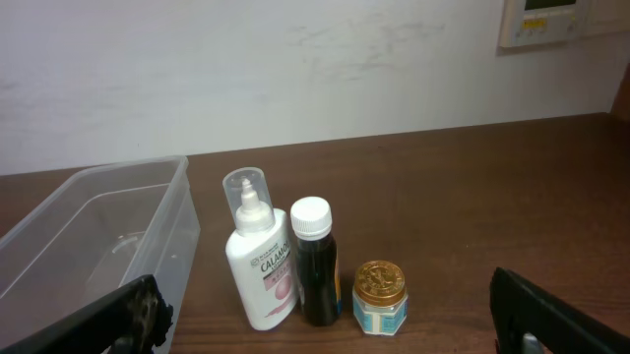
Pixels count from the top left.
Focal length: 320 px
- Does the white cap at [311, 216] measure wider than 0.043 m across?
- no
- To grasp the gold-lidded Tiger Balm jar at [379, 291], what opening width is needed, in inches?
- roughly 1.6 in
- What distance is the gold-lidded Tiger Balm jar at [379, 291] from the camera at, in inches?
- roughly 9.4 in
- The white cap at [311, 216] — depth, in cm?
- roughly 22.8 cm
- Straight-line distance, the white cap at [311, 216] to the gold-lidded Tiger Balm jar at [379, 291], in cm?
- roughly 7.7 cm
